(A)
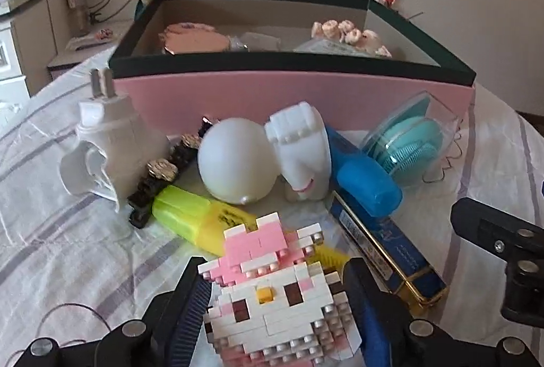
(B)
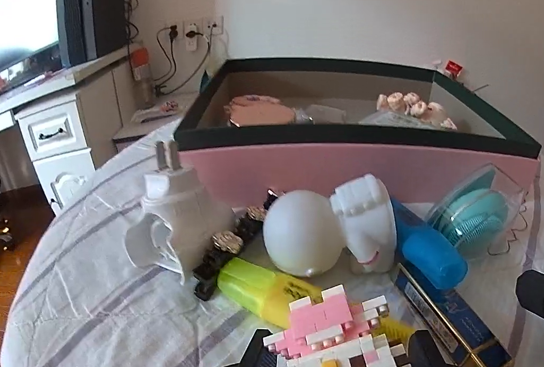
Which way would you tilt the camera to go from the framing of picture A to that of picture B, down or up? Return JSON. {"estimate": "up"}
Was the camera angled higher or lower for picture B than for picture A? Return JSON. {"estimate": "higher"}
